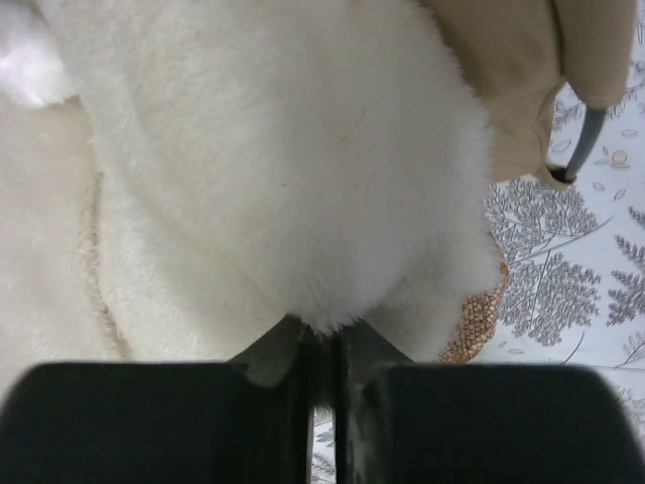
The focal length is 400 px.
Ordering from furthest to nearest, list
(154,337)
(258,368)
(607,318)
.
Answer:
(607,318)
(154,337)
(258,368)

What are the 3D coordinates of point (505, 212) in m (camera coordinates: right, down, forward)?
(0.110, -0.021, 0.242)

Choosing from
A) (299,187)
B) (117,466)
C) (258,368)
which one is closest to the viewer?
(117,466)

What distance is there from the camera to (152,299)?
0.563 ft

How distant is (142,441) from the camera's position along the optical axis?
0.03 m

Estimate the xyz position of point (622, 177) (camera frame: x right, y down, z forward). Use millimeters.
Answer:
(173, -40, 229)

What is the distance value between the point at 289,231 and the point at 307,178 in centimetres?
2.0

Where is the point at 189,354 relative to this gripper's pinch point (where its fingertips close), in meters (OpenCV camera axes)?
(-0.056, 0.026, 0.017)

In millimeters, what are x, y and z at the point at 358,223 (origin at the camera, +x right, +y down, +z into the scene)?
(11, -8, 138)

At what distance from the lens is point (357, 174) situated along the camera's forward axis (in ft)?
0.46

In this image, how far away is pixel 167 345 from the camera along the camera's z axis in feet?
0.56

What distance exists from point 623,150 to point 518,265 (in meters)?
0.09

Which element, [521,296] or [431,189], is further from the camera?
[521,296]

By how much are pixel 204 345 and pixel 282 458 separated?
0.11 m

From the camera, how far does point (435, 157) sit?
14.5 cm

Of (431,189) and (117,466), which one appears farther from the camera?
(431,189)

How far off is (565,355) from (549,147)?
128 mm

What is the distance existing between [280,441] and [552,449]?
3.9 centimetres

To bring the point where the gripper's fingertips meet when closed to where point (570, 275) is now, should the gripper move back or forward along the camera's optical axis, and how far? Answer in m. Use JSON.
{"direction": "forward", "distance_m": 0.090}

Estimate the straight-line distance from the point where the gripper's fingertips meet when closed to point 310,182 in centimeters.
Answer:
4.3

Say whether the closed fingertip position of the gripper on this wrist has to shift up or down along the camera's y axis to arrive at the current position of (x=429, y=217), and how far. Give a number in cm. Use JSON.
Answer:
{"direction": "up", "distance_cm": 3.0}

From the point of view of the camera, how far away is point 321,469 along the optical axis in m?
0.28

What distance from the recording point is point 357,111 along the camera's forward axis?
141 millimetres

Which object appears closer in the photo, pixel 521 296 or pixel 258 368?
pixel 258 368

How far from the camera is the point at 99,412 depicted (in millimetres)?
31

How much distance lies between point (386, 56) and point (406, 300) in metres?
0.09

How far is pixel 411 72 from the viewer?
14.3 cm
